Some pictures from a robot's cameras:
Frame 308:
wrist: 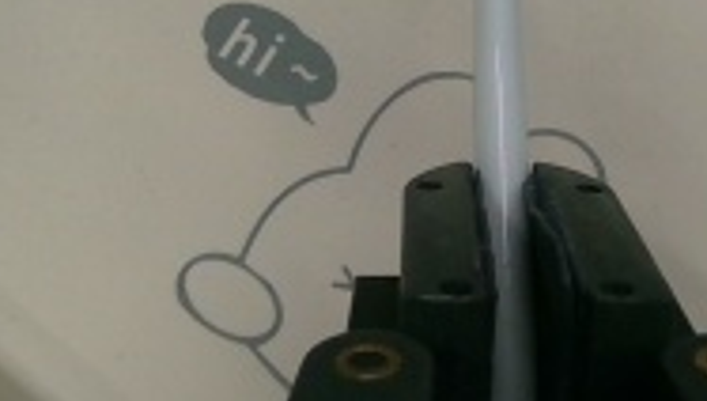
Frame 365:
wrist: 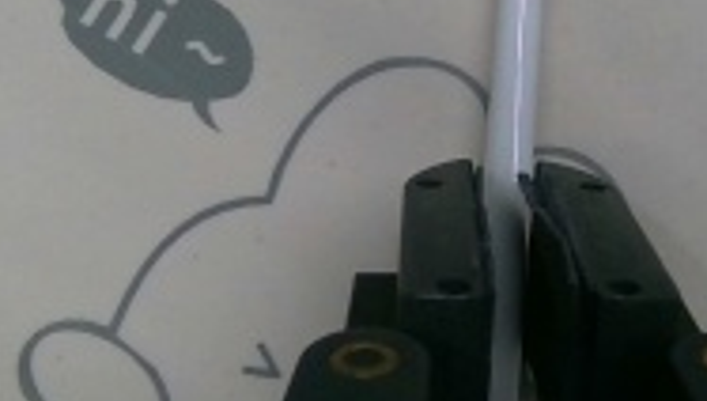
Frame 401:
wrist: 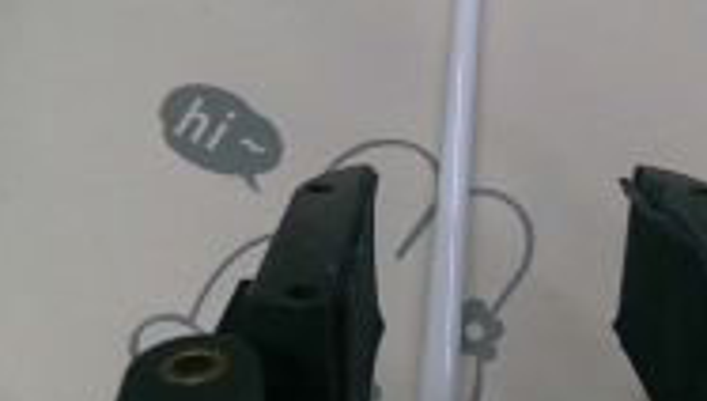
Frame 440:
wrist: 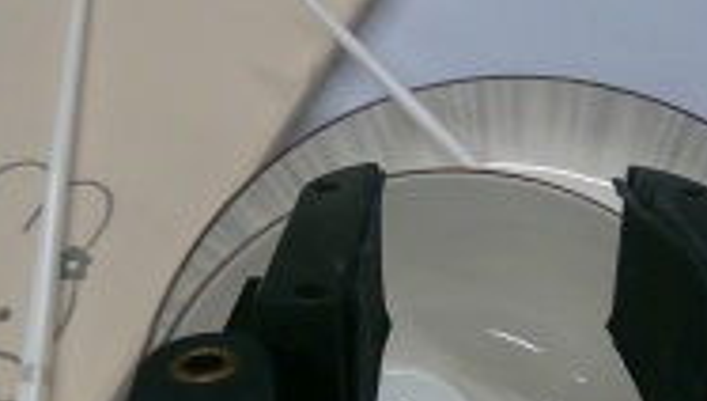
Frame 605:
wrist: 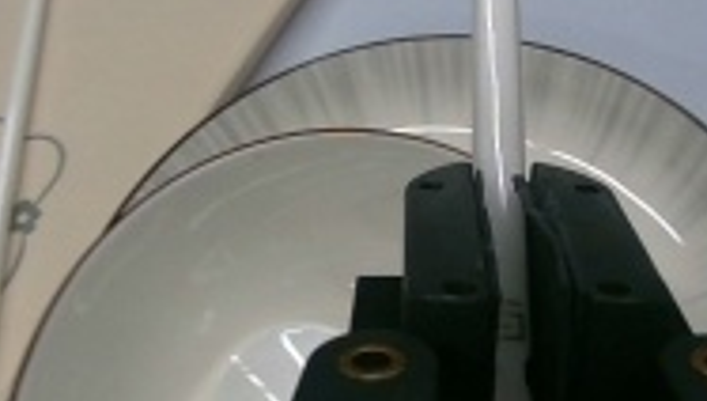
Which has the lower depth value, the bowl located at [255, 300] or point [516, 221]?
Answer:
Point [516, 221].
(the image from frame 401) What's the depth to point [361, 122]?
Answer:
About 7.1 inches.
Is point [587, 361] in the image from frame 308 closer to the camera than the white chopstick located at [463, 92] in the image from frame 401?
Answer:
Yes.
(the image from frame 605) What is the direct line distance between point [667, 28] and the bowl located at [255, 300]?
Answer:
About 6.5 inches.
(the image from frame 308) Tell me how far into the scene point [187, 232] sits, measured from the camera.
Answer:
About 6.4 inches.
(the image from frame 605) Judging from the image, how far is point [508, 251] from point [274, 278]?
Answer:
About 3.9 inches.
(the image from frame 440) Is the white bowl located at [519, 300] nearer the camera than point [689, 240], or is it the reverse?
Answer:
Point [689, 240].
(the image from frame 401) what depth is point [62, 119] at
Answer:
About 7.6 inches.
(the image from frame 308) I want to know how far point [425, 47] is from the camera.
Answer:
About 6.6 inches.
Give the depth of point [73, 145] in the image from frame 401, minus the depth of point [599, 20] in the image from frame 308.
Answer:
1.0 inches.
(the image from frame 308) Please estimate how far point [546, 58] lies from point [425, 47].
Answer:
About 1.0 inches.
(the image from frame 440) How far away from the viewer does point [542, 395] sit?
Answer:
About 7.9 inches.
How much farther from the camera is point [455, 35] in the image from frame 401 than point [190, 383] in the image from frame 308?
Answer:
1.3 inches.
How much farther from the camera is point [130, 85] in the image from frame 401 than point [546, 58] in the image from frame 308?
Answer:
1.3 inches.
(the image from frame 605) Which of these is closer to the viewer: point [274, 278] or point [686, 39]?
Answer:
Point [274, 278].
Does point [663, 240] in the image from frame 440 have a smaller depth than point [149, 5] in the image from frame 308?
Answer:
Yes.
